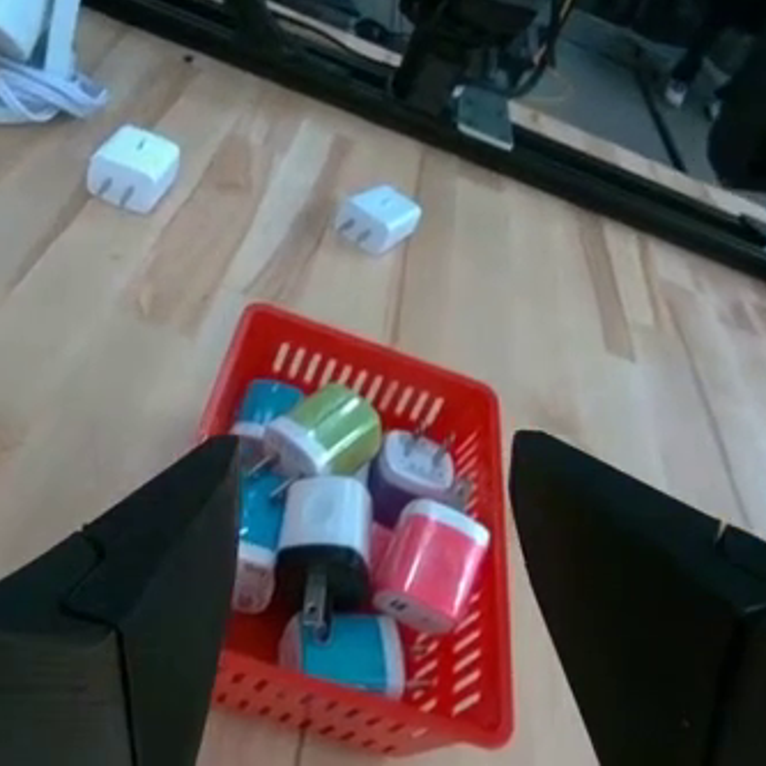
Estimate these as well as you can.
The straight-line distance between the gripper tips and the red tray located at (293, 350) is 20.9 cm.
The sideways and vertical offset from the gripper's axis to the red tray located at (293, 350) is 2.4 cm to the left and 5.8 cm down.
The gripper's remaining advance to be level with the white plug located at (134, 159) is 33.4 cm.
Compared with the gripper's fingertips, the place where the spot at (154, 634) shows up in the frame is lower.
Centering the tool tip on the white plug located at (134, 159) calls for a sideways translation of 11.7 cm to the left.
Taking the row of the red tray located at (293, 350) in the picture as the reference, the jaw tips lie below it.
